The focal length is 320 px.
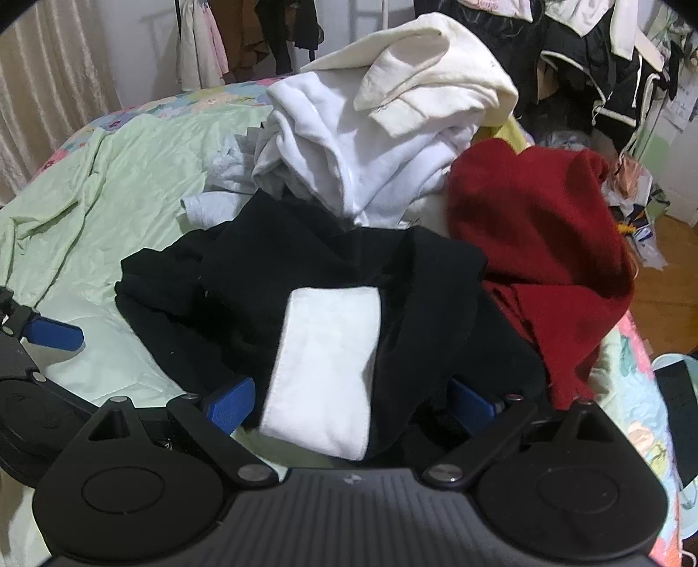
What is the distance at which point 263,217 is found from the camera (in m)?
0.23

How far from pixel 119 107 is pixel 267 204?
1682 millimetres

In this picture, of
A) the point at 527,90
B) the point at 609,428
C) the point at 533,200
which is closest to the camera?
the point at 609,428

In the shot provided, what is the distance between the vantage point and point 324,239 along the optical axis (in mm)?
240

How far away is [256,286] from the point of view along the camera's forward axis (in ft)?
0.73

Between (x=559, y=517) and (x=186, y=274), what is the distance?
32.9 centimetres

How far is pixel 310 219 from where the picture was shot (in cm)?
24.7

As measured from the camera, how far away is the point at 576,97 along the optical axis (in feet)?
2.80

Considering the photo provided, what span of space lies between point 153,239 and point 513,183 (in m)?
0.41

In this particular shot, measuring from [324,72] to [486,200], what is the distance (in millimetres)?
224

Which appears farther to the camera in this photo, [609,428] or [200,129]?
[200,129]

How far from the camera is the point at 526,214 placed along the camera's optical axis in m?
0.22

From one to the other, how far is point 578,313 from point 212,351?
11.50 inches

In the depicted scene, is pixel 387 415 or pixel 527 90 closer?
pixel 387 415

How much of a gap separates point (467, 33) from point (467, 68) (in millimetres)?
56

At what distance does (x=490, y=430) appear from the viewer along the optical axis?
7.0cm

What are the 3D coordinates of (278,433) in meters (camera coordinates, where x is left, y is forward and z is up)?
(0.033, 0.141, -0.063)

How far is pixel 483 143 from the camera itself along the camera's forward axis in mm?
241

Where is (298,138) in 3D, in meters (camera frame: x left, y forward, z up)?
(0.049, 0.284, 0.154)

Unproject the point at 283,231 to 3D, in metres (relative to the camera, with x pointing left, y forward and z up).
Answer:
(0.047, 0.225, 0.048)

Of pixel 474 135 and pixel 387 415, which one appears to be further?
pixel 474 135

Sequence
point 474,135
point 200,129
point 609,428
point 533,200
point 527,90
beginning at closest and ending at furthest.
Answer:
1. point 609,428
2. point 533,200
3. point 474,135
4. point 200,129
5. point 527,90

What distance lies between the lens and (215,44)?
0.85 meters
